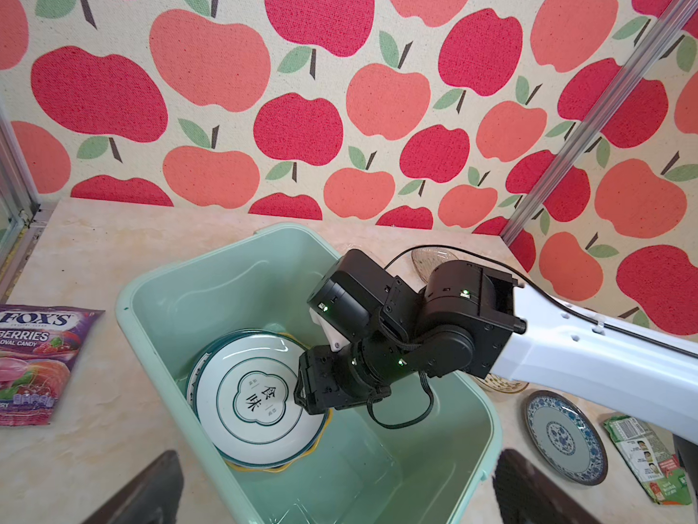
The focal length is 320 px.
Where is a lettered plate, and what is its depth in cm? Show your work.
Location: (258, 429)
Edges: (231, 333), (279, 466)
Apparent span = sqrt((279 - 231)^2 + (466 - 333)^2) = 141 px
Actual span ≈ 18.3 cm
Depth = focal length * actual span / apparent span = 320 * 18.3 / 141 = 41.5 cm
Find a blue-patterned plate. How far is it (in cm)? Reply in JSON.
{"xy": [566, 439], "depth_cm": 57.9}
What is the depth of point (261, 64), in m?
0.57
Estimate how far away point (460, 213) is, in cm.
94.5
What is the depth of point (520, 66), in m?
0.69
